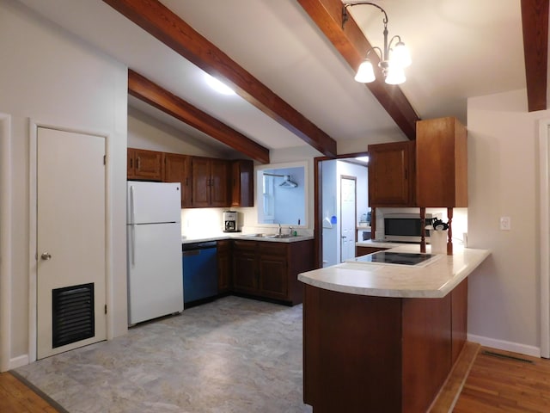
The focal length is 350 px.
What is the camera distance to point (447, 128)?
281 cm

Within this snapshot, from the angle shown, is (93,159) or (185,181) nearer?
(93,159)

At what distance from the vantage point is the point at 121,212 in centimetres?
361

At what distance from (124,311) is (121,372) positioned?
3.04ft

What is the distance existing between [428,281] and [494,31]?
1.87 metres

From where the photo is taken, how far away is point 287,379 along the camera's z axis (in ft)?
8.63

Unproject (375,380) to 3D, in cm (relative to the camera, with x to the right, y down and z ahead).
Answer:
(51, 88, 176)

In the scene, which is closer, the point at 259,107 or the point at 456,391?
the point at 456,391

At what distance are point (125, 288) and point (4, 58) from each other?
2284 millimetres

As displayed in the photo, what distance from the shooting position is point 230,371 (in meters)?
2.76

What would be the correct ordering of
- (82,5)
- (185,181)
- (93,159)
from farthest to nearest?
1. (185,181)
2. (93,159)
3. (82,5)

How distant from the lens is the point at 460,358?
290 cm

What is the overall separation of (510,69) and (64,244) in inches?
160

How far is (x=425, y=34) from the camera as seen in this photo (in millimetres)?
2537

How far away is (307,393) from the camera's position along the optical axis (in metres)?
2.16

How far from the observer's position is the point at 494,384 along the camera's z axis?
101 inches

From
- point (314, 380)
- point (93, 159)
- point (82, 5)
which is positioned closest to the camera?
point (314, 380)

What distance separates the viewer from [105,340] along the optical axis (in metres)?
3.42

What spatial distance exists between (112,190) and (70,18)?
5.09 ft

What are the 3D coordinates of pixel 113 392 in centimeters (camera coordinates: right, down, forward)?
(-114, 131, 246)

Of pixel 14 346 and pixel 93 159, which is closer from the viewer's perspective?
pixel 14 346

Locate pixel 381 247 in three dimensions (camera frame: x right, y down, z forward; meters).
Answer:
(1.14, 0.44, 3.74)

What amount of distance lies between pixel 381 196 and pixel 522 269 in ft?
4.79
